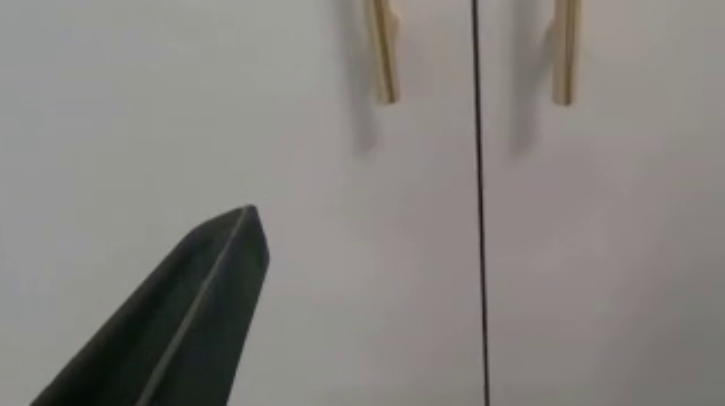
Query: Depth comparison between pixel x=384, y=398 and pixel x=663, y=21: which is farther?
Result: pixel x=384, y=398
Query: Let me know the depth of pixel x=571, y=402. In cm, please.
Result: 50.2 centimetres
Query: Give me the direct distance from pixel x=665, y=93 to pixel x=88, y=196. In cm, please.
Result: 30.8 centimetres
